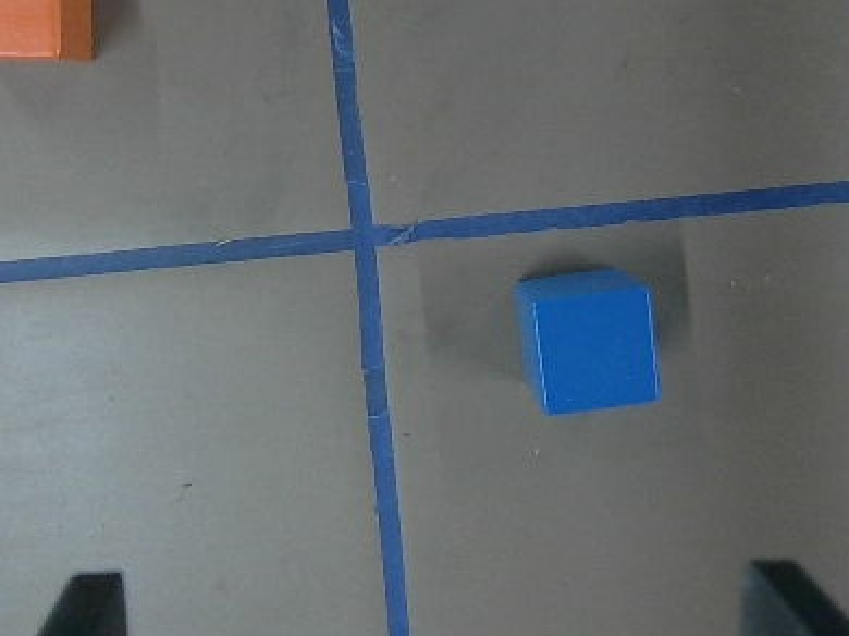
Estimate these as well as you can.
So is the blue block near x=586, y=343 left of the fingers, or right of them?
Right
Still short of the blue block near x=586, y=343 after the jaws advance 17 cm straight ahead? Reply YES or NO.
YES
